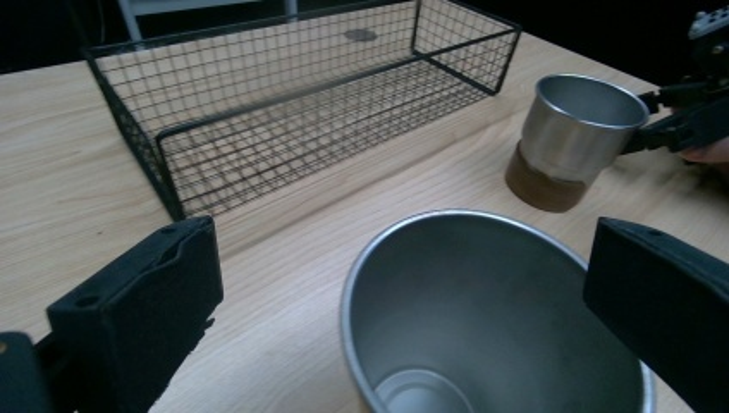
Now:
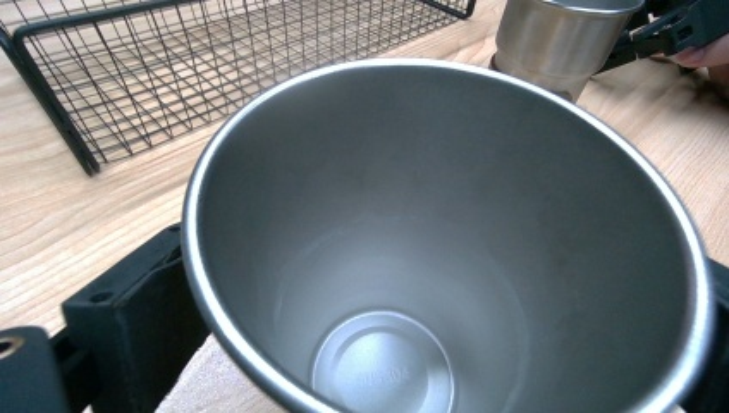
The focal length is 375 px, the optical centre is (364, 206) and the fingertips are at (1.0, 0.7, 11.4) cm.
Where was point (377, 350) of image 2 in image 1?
[418, 402]
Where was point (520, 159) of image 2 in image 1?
[539, 281]
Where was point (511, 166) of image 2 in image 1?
[533, 284]
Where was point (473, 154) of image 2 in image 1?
[506, 271]
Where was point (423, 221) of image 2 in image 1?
[464, 309]
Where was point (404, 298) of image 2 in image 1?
[444, 363]
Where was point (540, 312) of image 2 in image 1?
[550, 390]
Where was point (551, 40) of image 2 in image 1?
[567, 142]
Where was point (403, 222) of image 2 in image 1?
[449, 309]
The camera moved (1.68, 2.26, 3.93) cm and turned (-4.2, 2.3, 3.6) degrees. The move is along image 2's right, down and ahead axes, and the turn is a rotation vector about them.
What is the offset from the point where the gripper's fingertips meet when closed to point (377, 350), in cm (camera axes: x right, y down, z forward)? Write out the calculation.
In image 1: (418, 402)
Lens distortion: small
With the camera's turn undone = (418, 402) rotated by (4.2, -2.3, -3.6) degrees = (412, 364)
Shift in x = 412 - 377 = 35 px
Pixels from centre = 412 - 364 = 48 px
Depth = (focal length * move right - pixels from centre * move ahead) / shift = (375 * 1.68 - 48 * 3.93) / 35 = (630 - 188.64) / 35 = 441.36 / 35 = 12.6 cm
Right of the camera = (x - centre x) * depth / focal length = (377 - 364) * 12.6 / 375 = 0.4 cm
Down from the camera = (y - centre y) * depth / focal length = (350 - 206) * 12.6 / 375 = 4.8 cm
Offset = (right, down, depth) - fingertips = (0.4, 4.8, 12.6) - (1.0, 0.7, 11.4) = (-0.6, 4.1, 1.2) cm
Is that point where the fingertips would close? no
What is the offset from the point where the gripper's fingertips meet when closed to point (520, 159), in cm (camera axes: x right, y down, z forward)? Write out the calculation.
In image 1: (539, 281)
Lens distortion: small
With the camera's turn undone = (539, 281) rotated by (4.2, -2.3, -3.6) degrees = (523, 241)
Shift in y = 241 - 159 = 82 px
Pixels from centre = 241 - 206 = 35 px
Depth = (focal length * move down - pixels from centre * move ahead) / shift = (375 * 2.26 - 35 * 3.93) / 82 = (847.5 - 137.55) / 82 = 709.95 / 82 = 8.7 cm
Right of the camera = (x - centre x) * depth / focal length = (520 - 364) * 8.7 / 375 = 3.6 cm
Down from the camera = (y - centre y) * depth / focal length = (159 - 206) * 8.7 / 375 = -1.1 cm
Offset = (right, down, depth) - fingertips = (3.6, -1.1, 8.7) - (1.0, 0.7, 11.4) = (2.6, -1.8, -2.7) cm
Is that point where the fingertips would close? no
